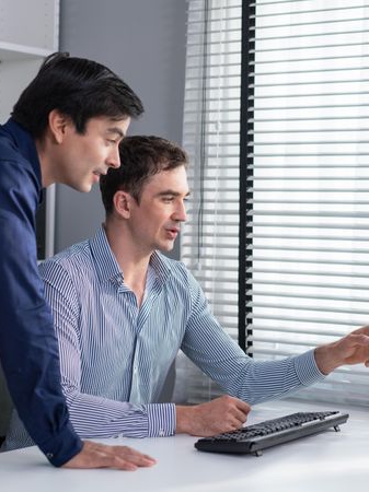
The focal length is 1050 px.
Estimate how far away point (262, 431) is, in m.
2.199
